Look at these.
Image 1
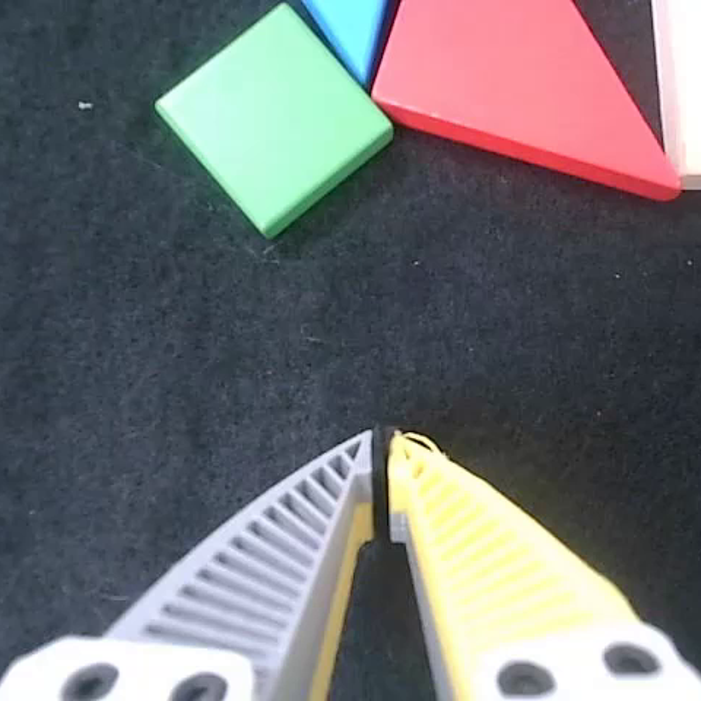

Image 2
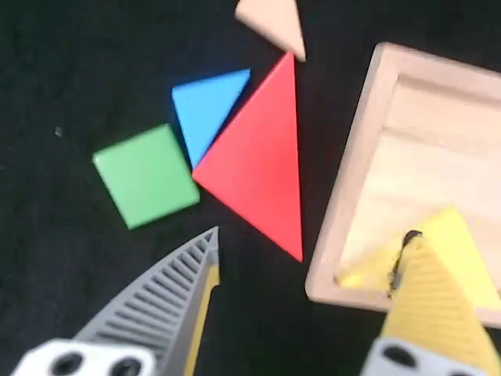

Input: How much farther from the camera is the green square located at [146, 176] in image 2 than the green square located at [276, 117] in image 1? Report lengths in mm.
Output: 25 millimetres
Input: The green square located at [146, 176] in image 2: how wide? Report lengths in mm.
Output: approximately 36 millimetres
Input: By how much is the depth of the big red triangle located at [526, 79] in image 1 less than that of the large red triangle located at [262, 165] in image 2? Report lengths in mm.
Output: 26 millimetres
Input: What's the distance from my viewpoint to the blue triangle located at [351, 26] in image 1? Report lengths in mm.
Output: approximately 134 millimetres
